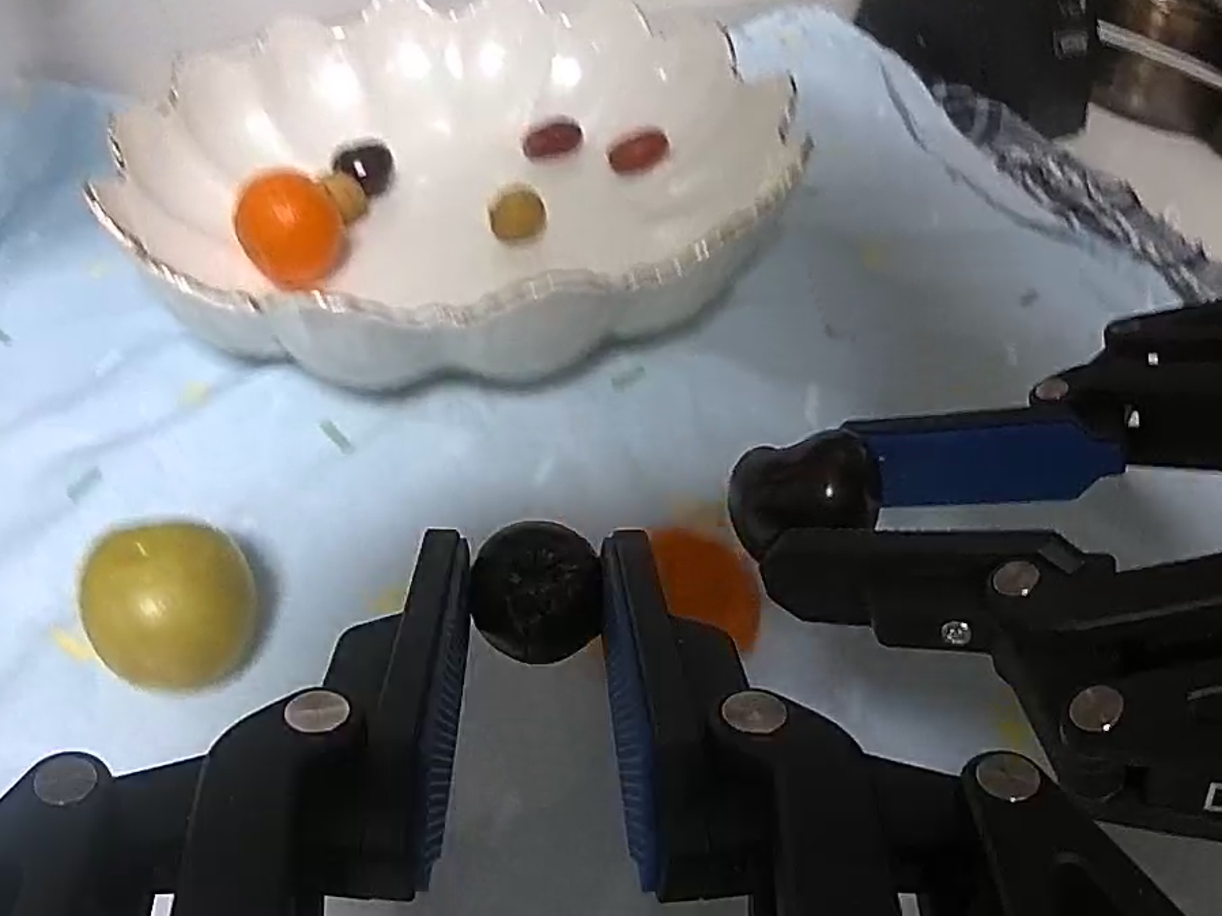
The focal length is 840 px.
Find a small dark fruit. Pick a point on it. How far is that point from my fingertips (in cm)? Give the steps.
Where the fingertips would meet: at (531, 559), depth ≈ 13.1 cm
Small dark fruit: at (538, 598), depth ≈ 11.7 cm
Ahead = object depth − fingertip depth = 11.7 − 13.1 = -1.4 cm
Right of the fingertips ≈ 0.1 cm
Down from the fingertips ≈ 0.2 cm
Total distance = √(ahead² + right² + down²) = √((-1.4)² + 0.1² + 0.2²) = 1.4 cm
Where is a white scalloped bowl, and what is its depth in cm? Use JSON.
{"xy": [436, 350], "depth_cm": 24.0}
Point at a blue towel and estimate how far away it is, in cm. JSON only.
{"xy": [408, 452], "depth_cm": 26.6}
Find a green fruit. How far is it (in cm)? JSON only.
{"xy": [166, 604], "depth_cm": 18.0}
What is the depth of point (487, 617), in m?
0.118
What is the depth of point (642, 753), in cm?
7.9
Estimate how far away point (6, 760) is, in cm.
17.3
